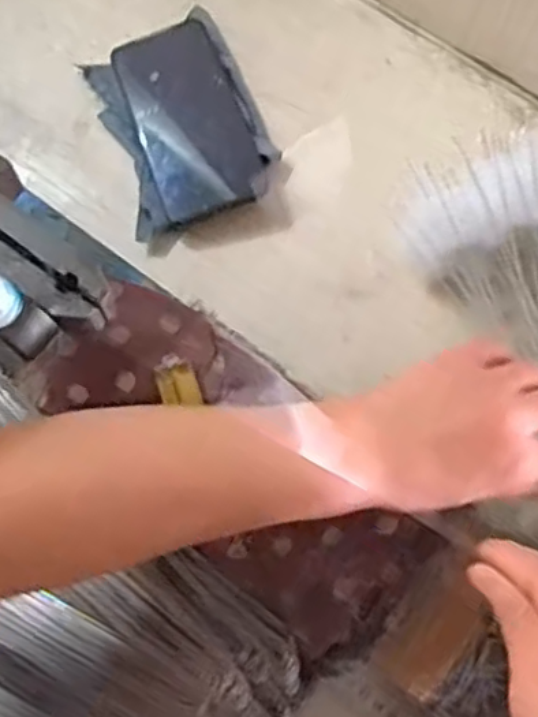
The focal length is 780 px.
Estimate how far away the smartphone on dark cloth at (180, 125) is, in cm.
58.2
